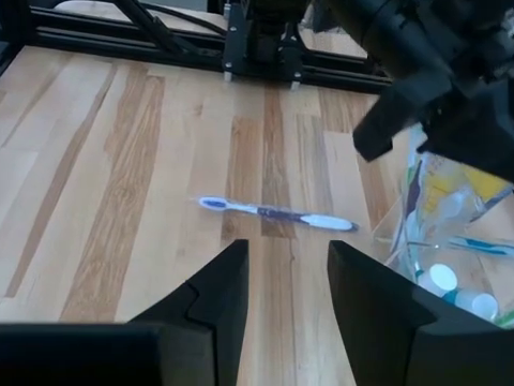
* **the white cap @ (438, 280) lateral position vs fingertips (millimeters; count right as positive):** 134
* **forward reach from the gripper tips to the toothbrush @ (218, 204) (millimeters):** 268
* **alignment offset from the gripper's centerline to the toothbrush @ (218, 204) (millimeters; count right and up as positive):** (-52, -93)
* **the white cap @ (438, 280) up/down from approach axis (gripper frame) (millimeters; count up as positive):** -104
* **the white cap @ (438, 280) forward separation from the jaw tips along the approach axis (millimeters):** 136
